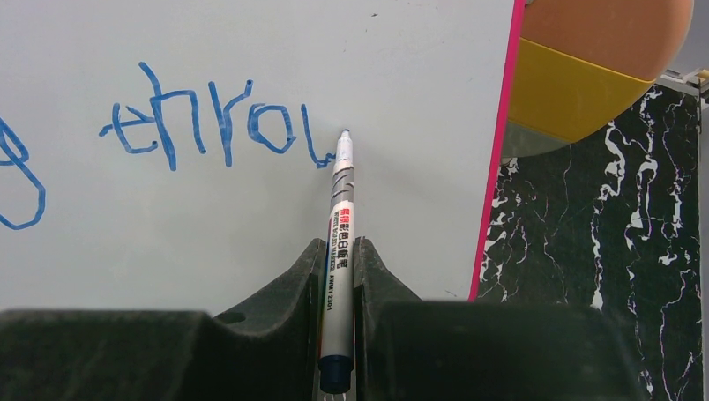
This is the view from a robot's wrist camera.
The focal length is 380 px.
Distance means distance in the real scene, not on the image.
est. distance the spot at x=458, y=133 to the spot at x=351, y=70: 0.073 metres.
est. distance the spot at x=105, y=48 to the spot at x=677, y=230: 0.528 metres.
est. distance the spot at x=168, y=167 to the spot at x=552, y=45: 0.236 metres.
